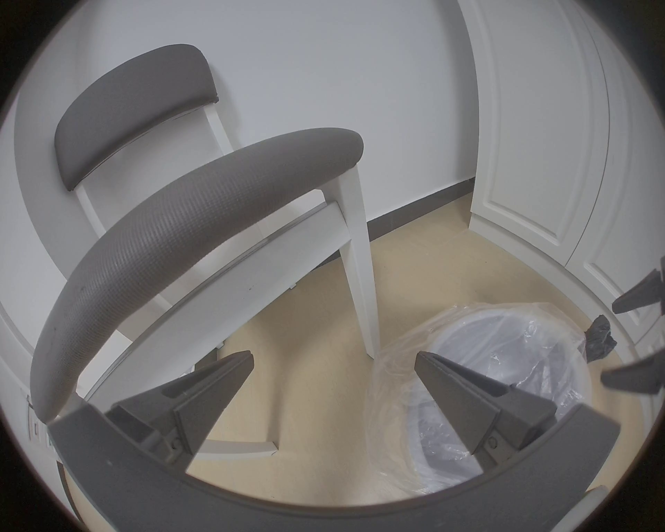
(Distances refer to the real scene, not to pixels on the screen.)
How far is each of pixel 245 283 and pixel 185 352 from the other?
2.62 inches

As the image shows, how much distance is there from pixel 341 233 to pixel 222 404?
0.478 ft

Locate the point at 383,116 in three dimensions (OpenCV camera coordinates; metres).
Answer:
(0.162, -0.480, 0.456)

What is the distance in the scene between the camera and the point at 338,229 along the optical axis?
15.3 centimetres

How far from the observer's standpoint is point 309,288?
61.8 centimetres

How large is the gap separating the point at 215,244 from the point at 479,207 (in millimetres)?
779

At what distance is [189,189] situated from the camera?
0.065m

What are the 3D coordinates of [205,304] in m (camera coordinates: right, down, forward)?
(-0.080, 0.024, 0.098)

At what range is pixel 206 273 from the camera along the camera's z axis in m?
0.510

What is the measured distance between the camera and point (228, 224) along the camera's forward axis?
0.074 meters

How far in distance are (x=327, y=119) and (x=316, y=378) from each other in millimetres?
681

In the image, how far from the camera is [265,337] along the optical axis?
51.0 cm

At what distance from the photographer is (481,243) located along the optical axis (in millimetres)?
563

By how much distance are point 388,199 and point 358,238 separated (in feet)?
1.852

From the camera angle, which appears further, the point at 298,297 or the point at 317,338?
the point at 298,297

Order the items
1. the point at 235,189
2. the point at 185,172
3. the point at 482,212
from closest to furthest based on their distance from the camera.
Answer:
the point at 235,189 < the point at 185,172 < the point at 482,212

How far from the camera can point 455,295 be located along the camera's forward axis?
455mm

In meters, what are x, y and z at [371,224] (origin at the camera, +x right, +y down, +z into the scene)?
(0.152, -0.163, 0.686)

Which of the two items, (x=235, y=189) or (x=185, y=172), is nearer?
(x=235, y=189)

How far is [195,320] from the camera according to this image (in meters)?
0.095

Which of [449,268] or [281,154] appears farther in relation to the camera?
[449,268]

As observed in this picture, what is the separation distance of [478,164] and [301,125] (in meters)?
0.581

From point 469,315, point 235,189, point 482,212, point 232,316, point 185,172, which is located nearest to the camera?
point 235,189
